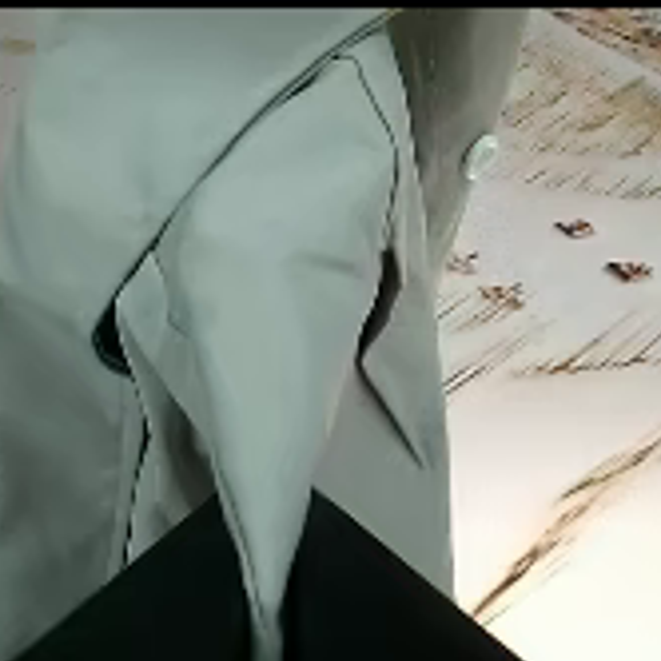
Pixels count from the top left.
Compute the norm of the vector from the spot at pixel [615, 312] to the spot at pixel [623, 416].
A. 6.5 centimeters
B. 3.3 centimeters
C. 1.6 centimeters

A.

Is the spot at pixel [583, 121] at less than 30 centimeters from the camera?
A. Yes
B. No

B.

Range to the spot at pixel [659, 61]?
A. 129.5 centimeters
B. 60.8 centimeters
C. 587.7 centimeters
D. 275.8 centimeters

B.

